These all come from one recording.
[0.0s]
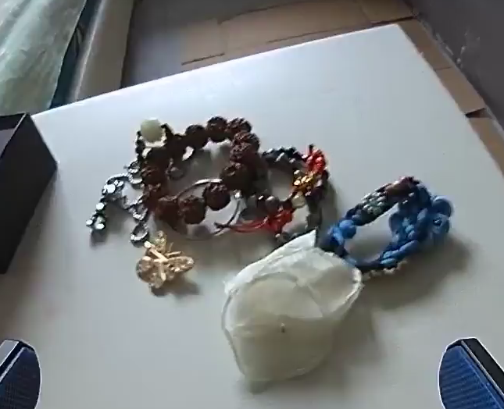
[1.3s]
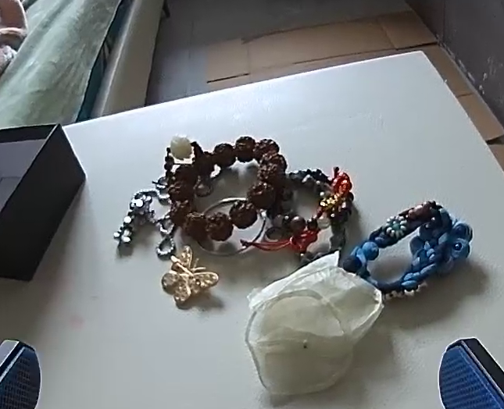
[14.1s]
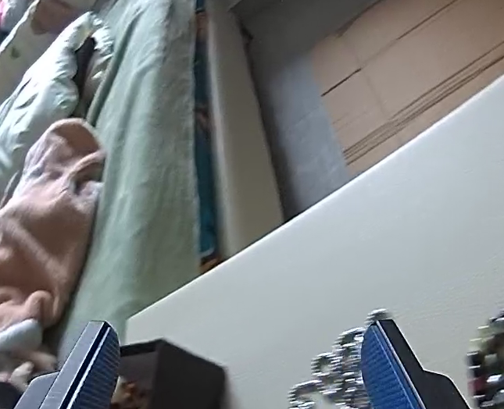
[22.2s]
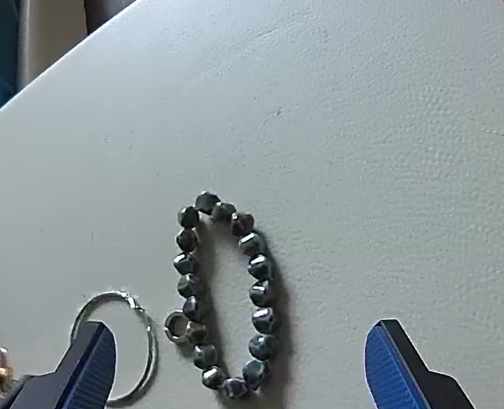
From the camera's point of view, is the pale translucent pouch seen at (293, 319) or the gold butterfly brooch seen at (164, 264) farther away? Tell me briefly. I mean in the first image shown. Looks like the gold butterfly brooch.
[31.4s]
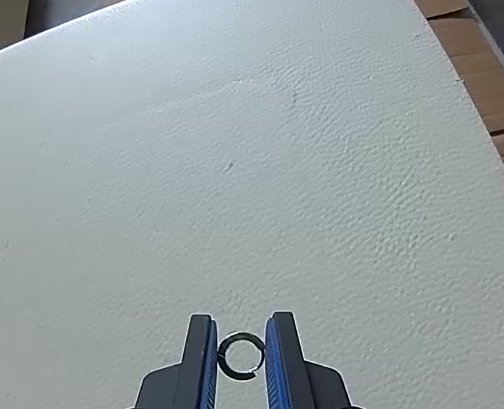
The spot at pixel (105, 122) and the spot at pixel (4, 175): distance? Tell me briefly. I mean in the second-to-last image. Estimated: 9.0 centimeters.
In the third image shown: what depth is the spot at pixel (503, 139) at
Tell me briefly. Its depth is about 25.4 centimeters.
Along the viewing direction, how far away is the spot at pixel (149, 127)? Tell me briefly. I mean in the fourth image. Its depth is about 22.7 centimeters.
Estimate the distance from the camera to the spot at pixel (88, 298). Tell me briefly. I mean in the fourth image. It's 21.5 centimeters away.
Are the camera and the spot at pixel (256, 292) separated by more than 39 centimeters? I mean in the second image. No
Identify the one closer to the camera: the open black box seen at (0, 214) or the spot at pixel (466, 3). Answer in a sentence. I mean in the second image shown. It looks like the open black box seen at (0, 214) is nearer.
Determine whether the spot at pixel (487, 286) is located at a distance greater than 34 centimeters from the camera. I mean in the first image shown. No
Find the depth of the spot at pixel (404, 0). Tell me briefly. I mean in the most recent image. About 21.1 centimeters from the camera.
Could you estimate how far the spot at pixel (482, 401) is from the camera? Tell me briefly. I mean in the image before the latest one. 12.8 centimeters.
